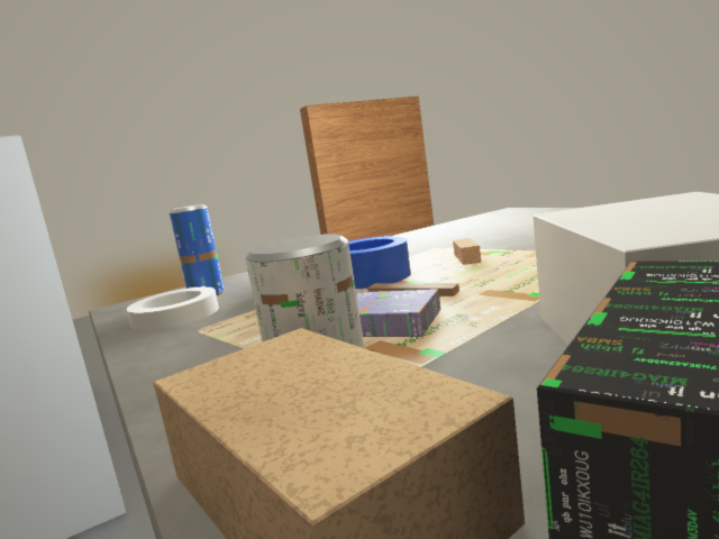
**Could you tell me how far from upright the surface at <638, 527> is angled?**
0 degrees

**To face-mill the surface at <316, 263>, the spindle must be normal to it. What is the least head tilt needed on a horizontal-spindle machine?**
0 degrees

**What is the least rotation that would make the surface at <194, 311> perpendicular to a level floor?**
0 degrees

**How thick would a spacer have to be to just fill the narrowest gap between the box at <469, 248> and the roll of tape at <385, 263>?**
7.2 centimeters

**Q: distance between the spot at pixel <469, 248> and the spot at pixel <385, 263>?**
12.7 centimeters

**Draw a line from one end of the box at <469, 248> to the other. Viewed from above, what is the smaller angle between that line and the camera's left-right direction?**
89 degrees

